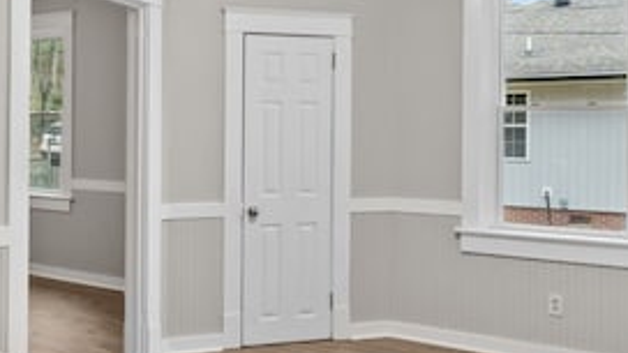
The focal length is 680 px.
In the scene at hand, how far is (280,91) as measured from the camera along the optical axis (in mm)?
4158

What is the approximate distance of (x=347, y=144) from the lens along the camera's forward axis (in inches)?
171

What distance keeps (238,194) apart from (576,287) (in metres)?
1.95

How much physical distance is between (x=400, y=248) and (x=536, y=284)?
802 mm

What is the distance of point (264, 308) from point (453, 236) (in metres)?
1.24

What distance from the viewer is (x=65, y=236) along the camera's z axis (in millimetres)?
5636

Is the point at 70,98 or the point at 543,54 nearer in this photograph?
the point at 543,54

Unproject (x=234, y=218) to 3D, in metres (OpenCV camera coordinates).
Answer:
(-0.50, 0.24, 4.08)

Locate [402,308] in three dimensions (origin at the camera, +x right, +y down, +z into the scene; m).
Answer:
(0.53, 0.82, 4.50)

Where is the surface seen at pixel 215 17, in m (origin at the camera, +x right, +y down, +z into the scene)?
(-0.60, -0.96, 3.98)

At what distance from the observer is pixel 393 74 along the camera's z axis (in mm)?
4418

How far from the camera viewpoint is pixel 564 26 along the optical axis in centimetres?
409

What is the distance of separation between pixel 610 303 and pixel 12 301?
311 centimetres

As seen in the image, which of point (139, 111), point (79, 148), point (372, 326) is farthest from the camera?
point (79, 148)

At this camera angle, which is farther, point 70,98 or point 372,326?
point 70,98

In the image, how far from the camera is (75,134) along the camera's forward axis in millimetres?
5536

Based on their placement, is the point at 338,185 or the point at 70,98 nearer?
the point at 338,185

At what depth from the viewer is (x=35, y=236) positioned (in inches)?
226

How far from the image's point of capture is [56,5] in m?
5.52

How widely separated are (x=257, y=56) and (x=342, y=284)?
1523 millimetres

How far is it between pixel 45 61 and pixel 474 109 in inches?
143

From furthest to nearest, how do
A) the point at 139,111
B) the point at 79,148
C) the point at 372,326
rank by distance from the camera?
1. the point at 79,148
2. the point at 372,326
3. the point at 139,111

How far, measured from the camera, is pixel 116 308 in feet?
16.2
